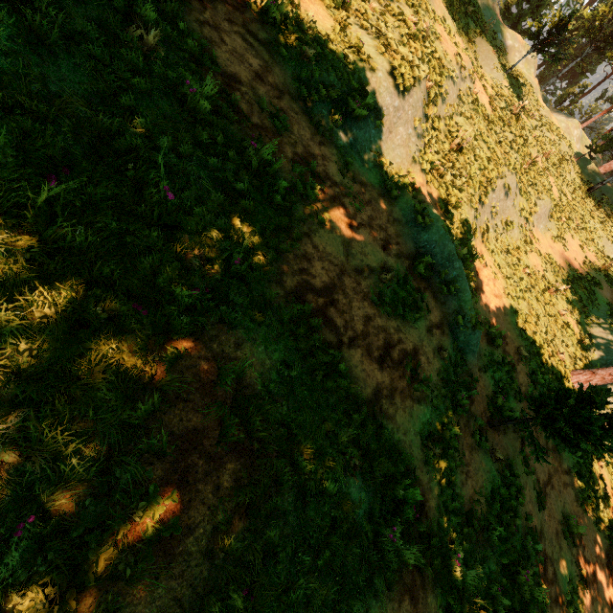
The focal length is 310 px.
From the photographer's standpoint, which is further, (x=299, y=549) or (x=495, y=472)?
(x=495, y=472)

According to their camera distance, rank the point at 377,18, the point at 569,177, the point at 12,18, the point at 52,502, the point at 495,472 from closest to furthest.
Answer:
the point at 52,502 → the point at 12,18 → the point at 495,472 → the point at 377,18 → the point at 569,177

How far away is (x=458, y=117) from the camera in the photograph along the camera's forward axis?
13.5 meters

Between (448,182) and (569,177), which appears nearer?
(448,182)

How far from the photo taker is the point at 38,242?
7.55ft

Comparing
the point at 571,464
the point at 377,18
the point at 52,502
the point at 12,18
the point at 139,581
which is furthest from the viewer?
the point at 571,464

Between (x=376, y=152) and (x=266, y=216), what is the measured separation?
17.4 feet

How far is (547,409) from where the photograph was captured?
7.27 meters

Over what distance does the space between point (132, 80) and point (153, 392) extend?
3.59 metres

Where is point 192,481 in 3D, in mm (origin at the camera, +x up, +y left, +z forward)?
(-1490, 976, 2613)

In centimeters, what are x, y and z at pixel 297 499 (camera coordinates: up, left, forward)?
(-213, 10, 338)

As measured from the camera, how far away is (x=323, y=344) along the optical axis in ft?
16.4

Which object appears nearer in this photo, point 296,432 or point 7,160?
point 7,160

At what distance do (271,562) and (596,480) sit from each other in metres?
15.2

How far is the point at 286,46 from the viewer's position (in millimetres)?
7047

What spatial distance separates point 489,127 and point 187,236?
1673cm

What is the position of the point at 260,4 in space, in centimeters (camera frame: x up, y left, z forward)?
(686, 106, 696)

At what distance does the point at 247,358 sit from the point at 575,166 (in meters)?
36.3

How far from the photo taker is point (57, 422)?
2.14 meters

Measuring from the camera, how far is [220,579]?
101 inches

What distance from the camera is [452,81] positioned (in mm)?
12992

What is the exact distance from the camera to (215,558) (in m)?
2.57

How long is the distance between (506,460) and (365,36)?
41.7ft
